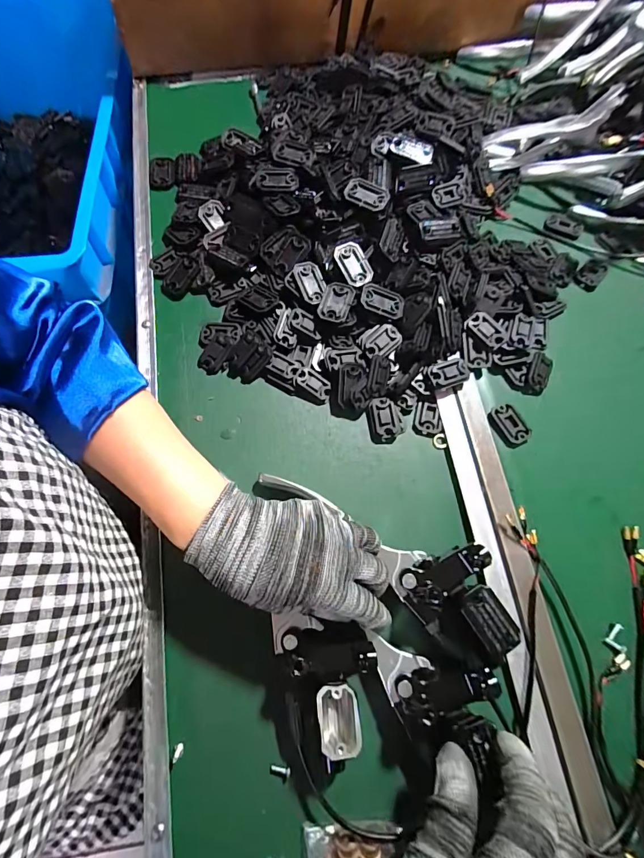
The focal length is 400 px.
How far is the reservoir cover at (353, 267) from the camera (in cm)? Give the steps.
Edges: (342, 243), (365, 285)
Real span ≈ 4.5 cm
Span in the image = √((365 - 342)² + (285 - 243)²) = 48 px
Depth = focal length × real span / span in the image = 400 × 4.5 / 48 = 37.5 cm
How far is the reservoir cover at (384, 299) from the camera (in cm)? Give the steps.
Edges: (360, 293), (403, 310)
Real span ≈ 4.3 cm
Span in the image = √((403 - 360)² + (310 - 293)²) = 46 px
Depth = focal length × real span / span in the image = 400 × 4.3 / 46 = 37.4 cm
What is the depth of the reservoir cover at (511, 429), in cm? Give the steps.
Edges: (494, 407), (524, 445)
Real span ≈ 4.2 cm
Span in the image = √((524 - 494)² + (445 - 407)²) = 48 px
Depth = focal length × real span / span in the image = 400 × 4.2 / 48 = 35.0 cm
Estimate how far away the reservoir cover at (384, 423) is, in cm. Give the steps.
Edges: (384, 397), (384, 444)
Real span ≈ 4.2 cm
Span in the image = 444 - 397 = 47 px
Depth = focal length × real span / span in the image = 400 × 4.2 / 47 = 35.7 cm
